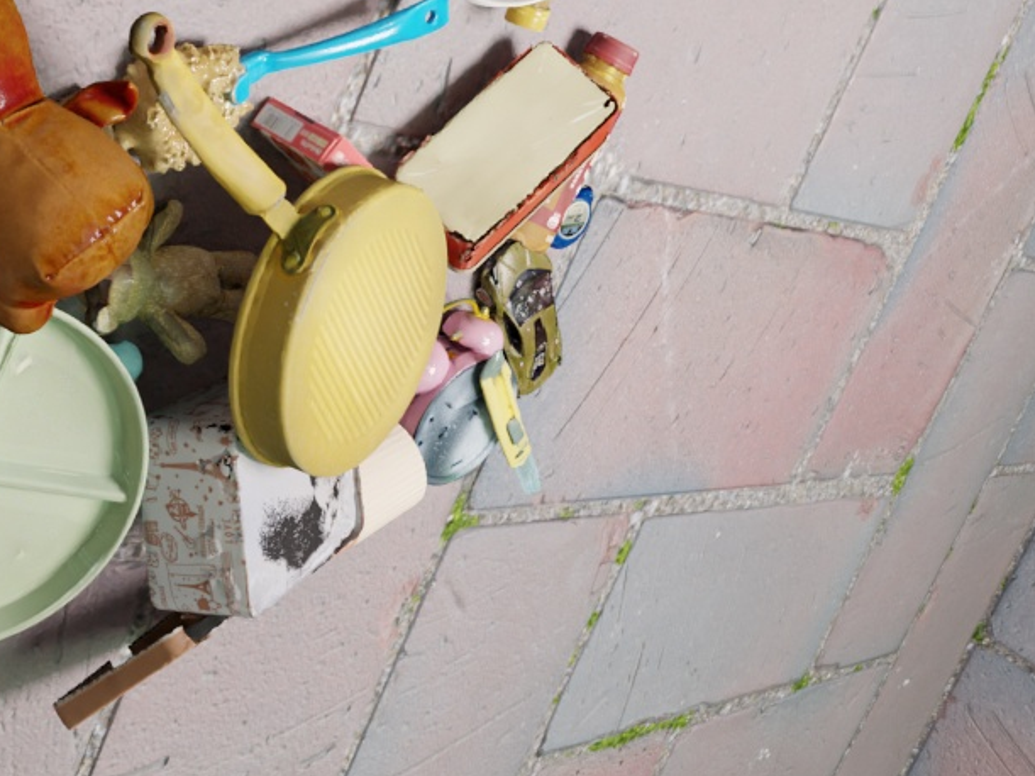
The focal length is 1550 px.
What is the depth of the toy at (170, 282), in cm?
99.8
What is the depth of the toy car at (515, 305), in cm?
129.4
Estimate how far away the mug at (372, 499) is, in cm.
118.4
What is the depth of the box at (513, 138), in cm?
112.3
